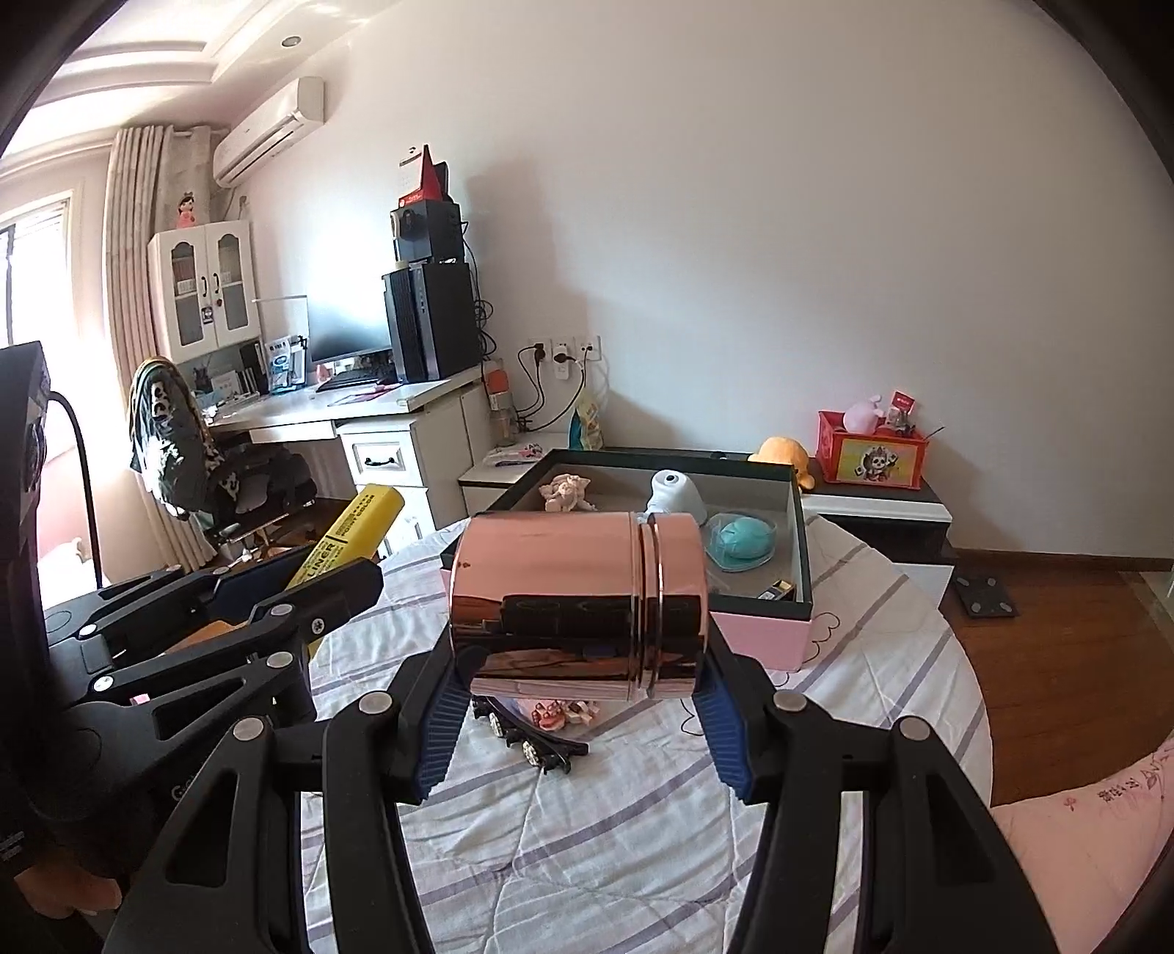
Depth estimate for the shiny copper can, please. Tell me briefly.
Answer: Estimated at 9.1 cm.
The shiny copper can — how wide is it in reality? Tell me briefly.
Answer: My estimate is 5.4 cm.
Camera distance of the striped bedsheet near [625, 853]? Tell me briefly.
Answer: Around 17.9 cm.
